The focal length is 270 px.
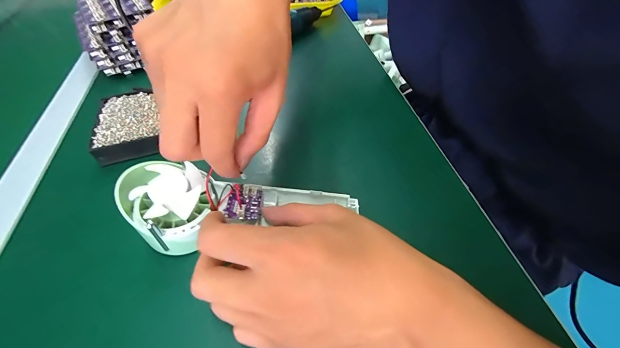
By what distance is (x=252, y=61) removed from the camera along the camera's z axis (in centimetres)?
15.1

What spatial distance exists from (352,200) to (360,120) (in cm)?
15.1

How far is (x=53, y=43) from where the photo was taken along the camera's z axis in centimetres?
89.7

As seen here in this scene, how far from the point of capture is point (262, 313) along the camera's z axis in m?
0.144

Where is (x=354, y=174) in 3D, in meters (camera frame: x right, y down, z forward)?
(0.046, 0.000, 0.278)

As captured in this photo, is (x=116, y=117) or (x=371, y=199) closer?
(x=371, y=199)

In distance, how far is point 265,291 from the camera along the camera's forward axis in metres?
0.141

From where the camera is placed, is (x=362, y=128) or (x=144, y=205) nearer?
(x=144, y=205)

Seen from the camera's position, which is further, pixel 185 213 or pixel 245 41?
pixel 185 213

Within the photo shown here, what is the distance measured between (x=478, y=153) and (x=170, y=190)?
1.041 feet

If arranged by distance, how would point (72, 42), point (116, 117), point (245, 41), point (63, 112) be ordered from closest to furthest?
1. point (245, 41)
2. point (116, 117)
3. point (63, 112)
4. point (72, 42)

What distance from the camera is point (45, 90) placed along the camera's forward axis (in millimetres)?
897

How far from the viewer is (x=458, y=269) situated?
195 mm

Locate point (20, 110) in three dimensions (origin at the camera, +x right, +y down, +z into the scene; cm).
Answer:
(-90.8, -19.9, 85.3)

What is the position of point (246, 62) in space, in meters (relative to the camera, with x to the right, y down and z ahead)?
(-0.035, -0.061, 0.149)

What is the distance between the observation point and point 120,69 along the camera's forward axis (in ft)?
1.214

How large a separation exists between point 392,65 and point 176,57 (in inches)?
38.10

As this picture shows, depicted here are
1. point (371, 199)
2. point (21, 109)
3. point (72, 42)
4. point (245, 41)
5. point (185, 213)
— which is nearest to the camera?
point (245, 41)

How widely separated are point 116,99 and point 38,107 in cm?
90.3

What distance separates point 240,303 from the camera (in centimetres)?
14.7

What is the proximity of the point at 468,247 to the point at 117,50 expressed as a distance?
46.7 centimetres

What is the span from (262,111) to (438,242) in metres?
0.170

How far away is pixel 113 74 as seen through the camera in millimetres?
371
